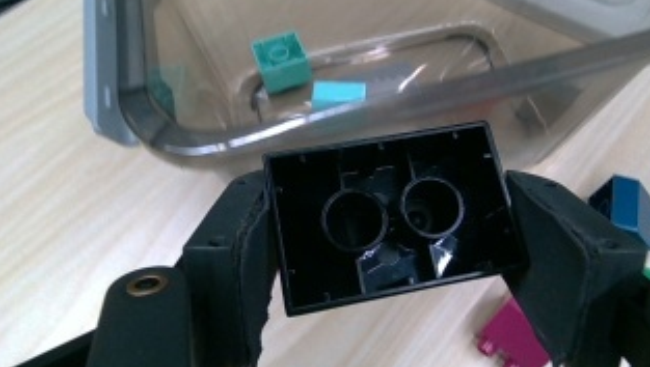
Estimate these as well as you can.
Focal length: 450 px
### The spot at (210, 309) and the spot at (611, 150): how much farther off is the second one?
a) 20.2 cm
b) 14.2 cm
a) 20.2 cm

### checking depth order, the black brick @ (385, 216) or the spot at (491, 320) nearer the camera?
a) the spot at (491, 320)
b) the black brick @ (385, 216)
b) the black brick @ (385, 216)

### Distance of the spot at (561, 94) from the lens?
a) 80.4 cm
b) 38.8 cm
c) 9.0 cm
d) 18.7 cm
d) 18.7 cm

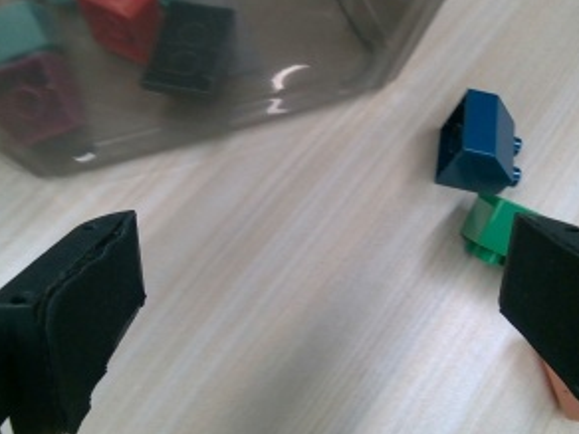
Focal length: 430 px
### checking depth order, the spot at (357, 163) or the spot at (461, 427) nearer the camera?
a) the spot at (461, 427)
b) the spot at (357, 163)
a) the spot at (461, 427)

### Distance of the blue brick @ (476, 141) from the lens?
a) 10.3 cm
b) 30.1 cm
c) 17.6 cm
d) 6.0 cm
c) 17.6 cm

